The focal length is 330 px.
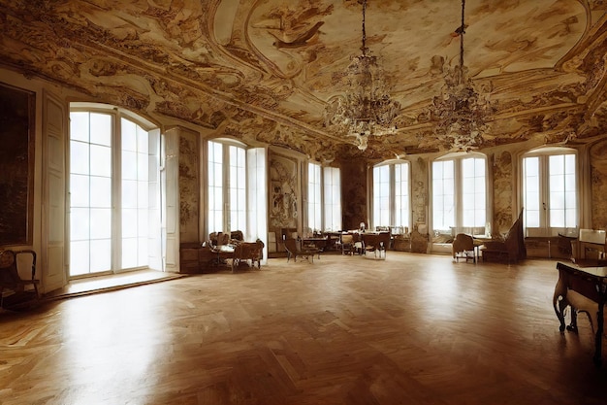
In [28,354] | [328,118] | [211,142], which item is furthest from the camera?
[211,142]

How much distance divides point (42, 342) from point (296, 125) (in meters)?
9.46

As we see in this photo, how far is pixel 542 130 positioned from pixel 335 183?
7.99 metres

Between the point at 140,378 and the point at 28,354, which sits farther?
the point at 28,354

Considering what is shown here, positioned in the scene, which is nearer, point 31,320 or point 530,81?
point 31,320

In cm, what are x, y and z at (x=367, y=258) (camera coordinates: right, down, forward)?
(223, 194, 1149)

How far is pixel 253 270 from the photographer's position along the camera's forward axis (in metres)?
9.15

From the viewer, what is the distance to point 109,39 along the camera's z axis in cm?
614

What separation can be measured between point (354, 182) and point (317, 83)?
7419 mm

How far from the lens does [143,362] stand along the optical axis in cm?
334

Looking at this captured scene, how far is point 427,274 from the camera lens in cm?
834

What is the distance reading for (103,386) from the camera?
2.89m

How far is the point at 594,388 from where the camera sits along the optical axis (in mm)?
2766

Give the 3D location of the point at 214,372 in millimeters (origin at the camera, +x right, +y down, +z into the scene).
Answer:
(-833, 1593, 3125)

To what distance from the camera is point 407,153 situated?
46.6ft

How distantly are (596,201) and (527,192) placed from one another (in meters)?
1.94

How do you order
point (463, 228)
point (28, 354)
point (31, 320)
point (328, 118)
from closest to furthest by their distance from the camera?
point (28, 354) < point (31, 320) < point (328, 118) < point (463, 228)

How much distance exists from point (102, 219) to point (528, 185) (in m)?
13.7

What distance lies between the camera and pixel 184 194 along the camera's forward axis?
894cm

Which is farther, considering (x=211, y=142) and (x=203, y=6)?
(x=211, y=142)

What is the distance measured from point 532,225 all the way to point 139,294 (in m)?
12.8

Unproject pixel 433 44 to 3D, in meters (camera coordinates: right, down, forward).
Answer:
(2.61, -3.16, 6.66)

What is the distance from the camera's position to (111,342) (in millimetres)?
3893
